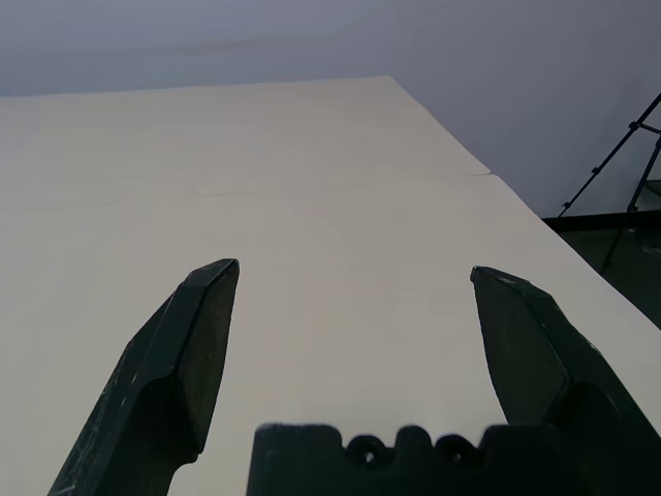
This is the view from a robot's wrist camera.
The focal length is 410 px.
the spot at (x=138, y=464) depth (from camera) - 6.6 cm
the spot at (x=364, y=427) depth (from camera) - 22.0 cm
the spot at (x=119, y=393) depth (from camera) - 6.9 cm
the spot at (x=242, y=317) depth (from camera) - 29.8 cm
the spot at (x=155, y=352) depth (from camera) - 7.7 cm
